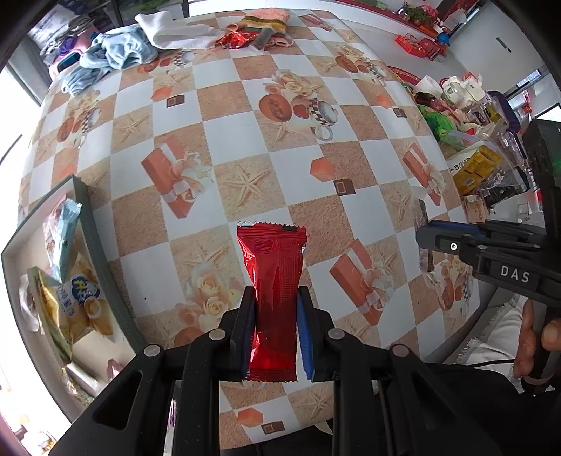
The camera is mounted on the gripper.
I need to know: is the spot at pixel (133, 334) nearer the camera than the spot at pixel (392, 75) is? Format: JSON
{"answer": true}
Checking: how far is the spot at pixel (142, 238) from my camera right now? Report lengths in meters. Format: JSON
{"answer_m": 0.191}
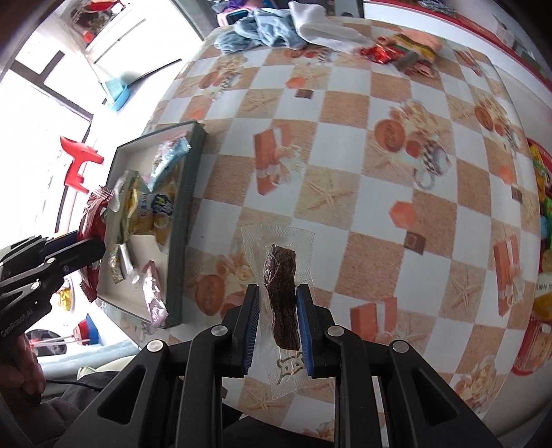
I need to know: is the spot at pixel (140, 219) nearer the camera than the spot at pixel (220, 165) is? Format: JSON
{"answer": true}
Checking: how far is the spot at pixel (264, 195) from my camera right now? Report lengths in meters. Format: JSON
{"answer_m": 0.248}
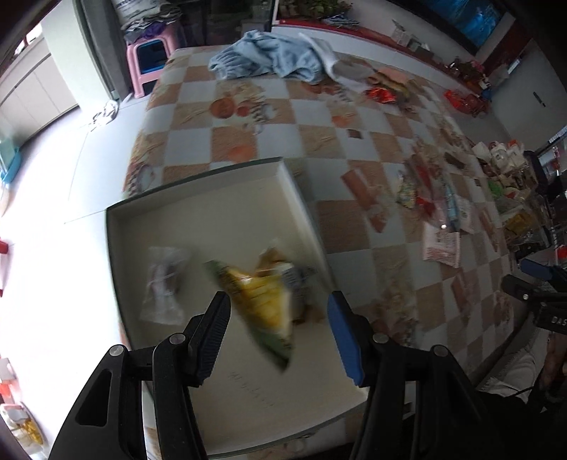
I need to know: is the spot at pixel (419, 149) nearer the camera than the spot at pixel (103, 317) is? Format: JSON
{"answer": true}
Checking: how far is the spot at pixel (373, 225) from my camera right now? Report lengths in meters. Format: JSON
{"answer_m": 0.262}
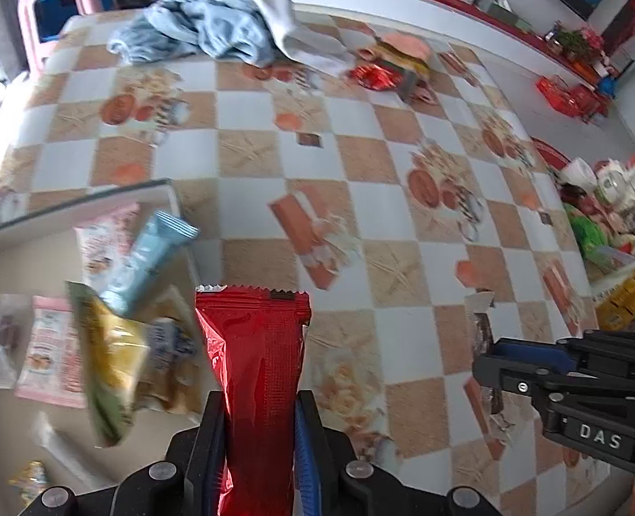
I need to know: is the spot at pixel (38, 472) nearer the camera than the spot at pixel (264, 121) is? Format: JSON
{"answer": true}
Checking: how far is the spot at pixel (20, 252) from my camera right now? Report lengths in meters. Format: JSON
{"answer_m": 0.225}
